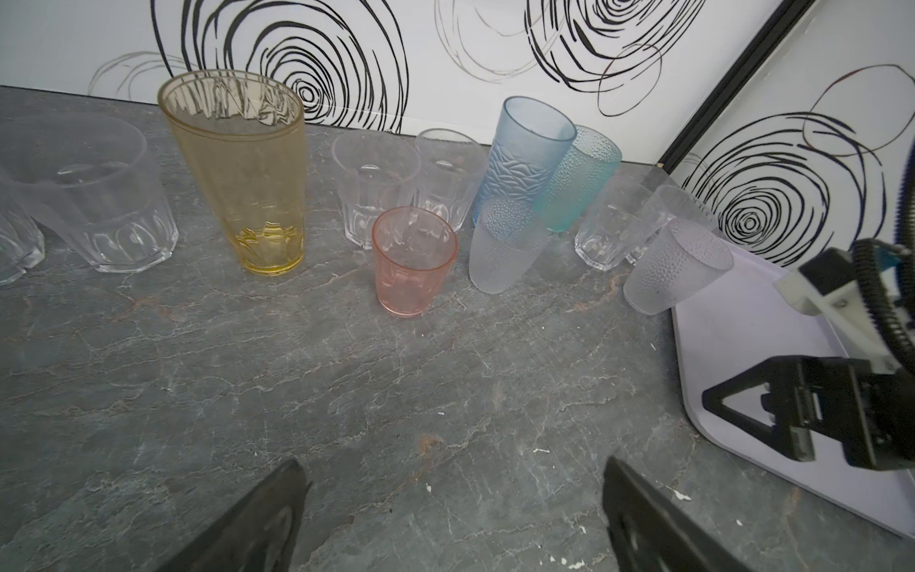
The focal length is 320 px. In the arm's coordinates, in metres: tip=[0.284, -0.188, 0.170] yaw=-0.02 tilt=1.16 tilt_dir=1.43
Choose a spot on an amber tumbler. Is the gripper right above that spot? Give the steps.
Amber tumbler: at (233, 114)
Spot straight below the gripper: (386, 530)
Gap right in the picture: about -0.159 m
Gap up in the picture: about 0.232 m
Picture right, in the arm's axes = (cos(yaw), sin(yaw)) = (cos(-0.02), sin(-0.02)) = (1.000, -0.020)
Picture up, in the arm's axes = (-sin(yaw), cos(yaw)) = (0.020, 1.000)
Move = gap right * picture right + gap up * picture up = -0.159 * (1.000, -0.020) + 0.232 * (0.020, 1.000) = (-0.154, 0.235) m
Target = tip + move = (0.284, -0.188) + (-0.154, 0.235) = (0.130, 0.047) m
Length of the move = sqrt((-0.154)^2 + 0.235^2) = 0.281 m
Lined up (within 0.02 m)? 0.281 >= 0.02, so no
